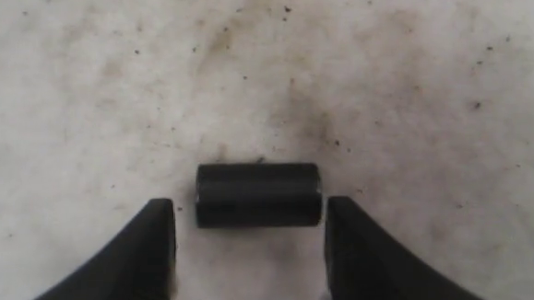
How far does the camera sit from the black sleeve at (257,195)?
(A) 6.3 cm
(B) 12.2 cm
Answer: (B)
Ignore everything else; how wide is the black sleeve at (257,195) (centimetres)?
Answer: 1.7 cm
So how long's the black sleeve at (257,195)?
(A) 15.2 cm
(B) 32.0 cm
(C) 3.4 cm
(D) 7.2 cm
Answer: (C)
